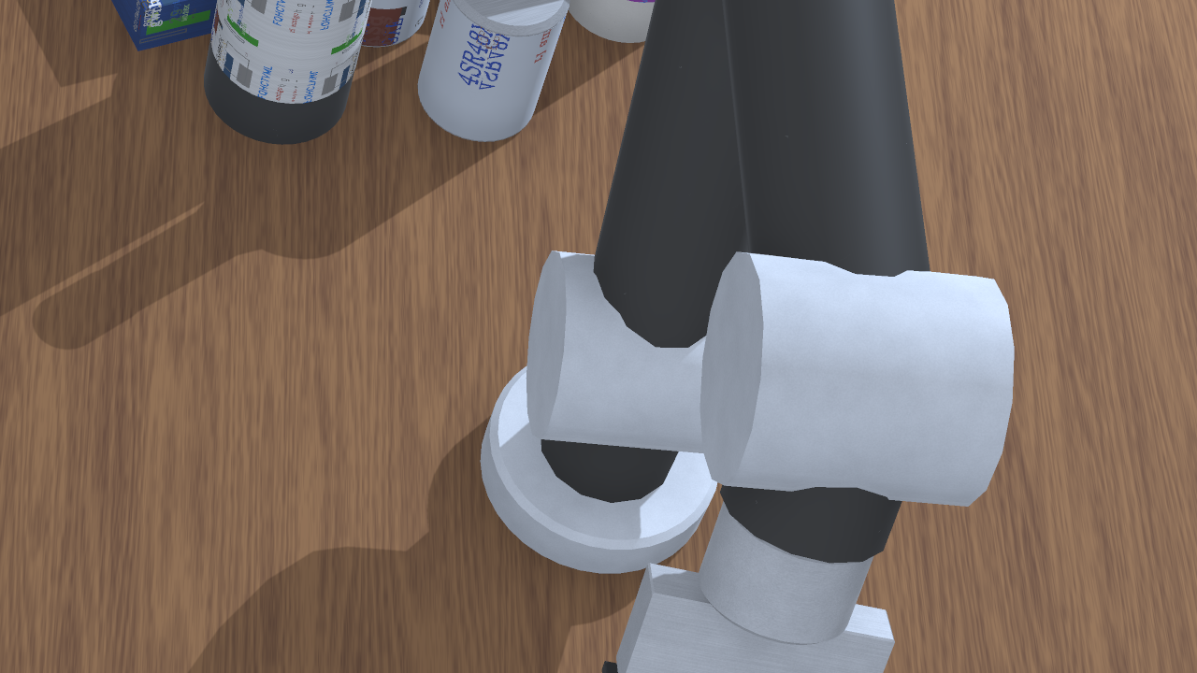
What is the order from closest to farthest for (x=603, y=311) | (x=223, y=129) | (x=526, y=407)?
1. (x=603, y=311)
2. (x=526, y=407)
3. (x=223, y=129)

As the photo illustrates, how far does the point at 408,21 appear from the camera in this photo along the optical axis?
1771mm

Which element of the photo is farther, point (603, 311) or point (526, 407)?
point (526, 407)

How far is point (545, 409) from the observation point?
151.4 cm

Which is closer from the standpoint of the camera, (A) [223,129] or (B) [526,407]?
(B) [526,407]

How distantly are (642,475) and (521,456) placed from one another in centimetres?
7.1

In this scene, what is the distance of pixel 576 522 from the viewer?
1.582 meters

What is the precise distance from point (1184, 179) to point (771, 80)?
0.678 meters

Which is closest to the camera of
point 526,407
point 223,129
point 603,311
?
point 603,311

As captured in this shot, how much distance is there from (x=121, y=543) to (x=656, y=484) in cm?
29.6

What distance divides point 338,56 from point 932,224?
0.396 meters

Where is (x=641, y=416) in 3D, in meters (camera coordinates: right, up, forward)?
(0.022, -0.042, 1.504)

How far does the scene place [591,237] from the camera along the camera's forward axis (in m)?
1.739

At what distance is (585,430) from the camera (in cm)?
151.0

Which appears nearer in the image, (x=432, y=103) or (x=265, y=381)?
(x=265, y=381)

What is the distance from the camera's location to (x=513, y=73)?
5.593ft

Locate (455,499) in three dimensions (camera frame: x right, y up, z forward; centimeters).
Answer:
(-8.0, -9.2, 161.4)

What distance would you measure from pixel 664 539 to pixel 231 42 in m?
0.386

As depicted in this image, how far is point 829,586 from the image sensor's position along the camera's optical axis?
1.257m

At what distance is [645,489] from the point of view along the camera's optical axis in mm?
1592

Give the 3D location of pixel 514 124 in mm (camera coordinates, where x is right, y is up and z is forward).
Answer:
(-51, 129, 1754)

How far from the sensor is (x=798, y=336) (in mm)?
1191

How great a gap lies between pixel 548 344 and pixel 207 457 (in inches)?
8.35
